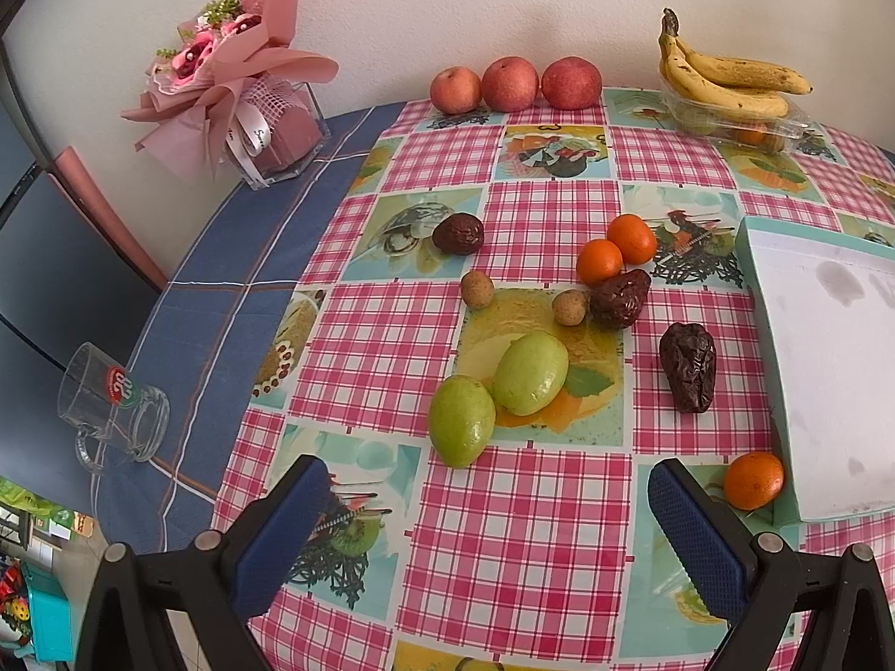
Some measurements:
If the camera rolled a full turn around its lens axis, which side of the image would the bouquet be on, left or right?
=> left
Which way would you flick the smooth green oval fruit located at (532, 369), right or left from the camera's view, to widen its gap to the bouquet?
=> right
